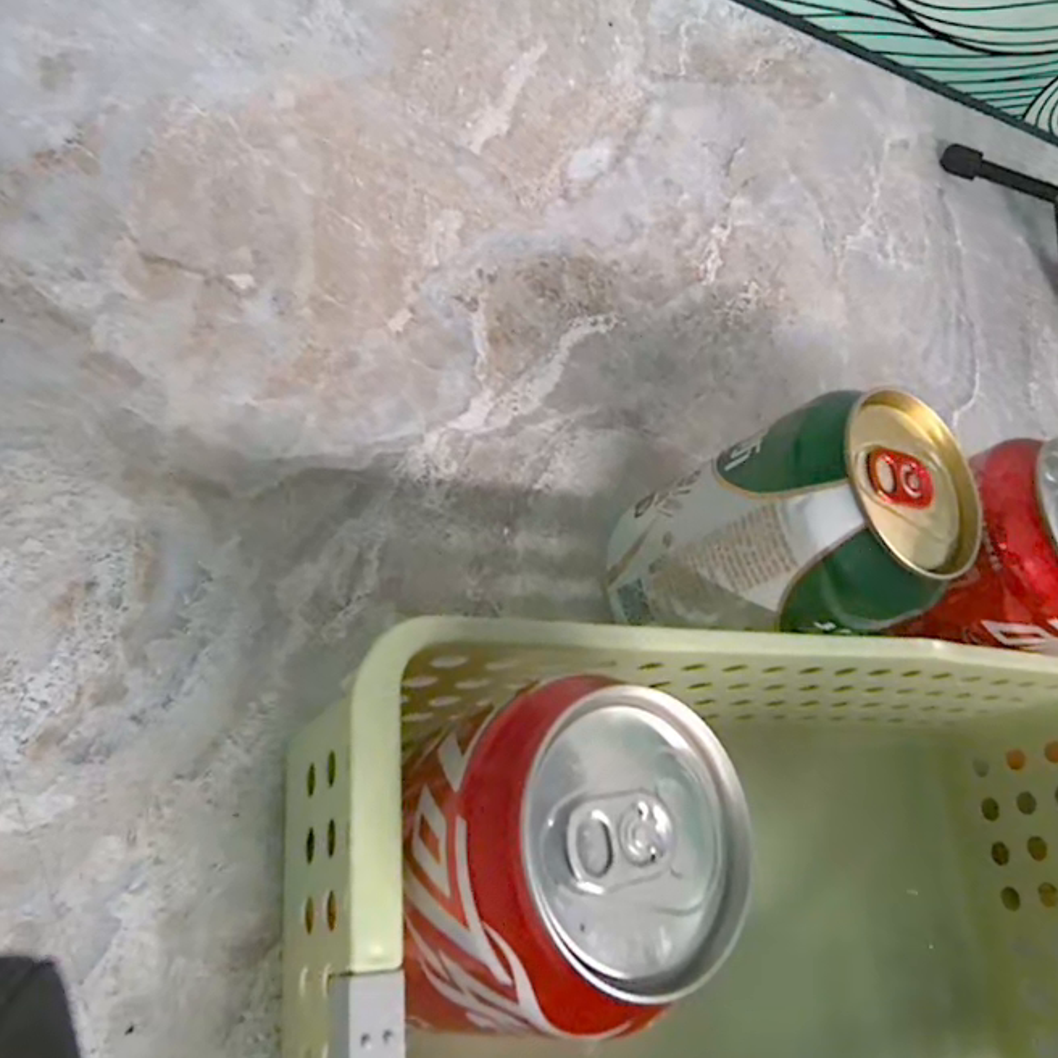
Q1. What's the actual width across the corner red can near (579, 847), in centimeters? A rough figure will do.
A1. Around 7 cm.

Q2. Which lies at the greater depth: the corner red can near (579, 847) or the bright green can near (816, 531)?
A2. The bright green can.

Q3. How long would a straight line from the bright green can near (816, 531) to the corner red can near (579, 847) be, in centimeters? A rough figure will do.
A3. Around 12 cm.

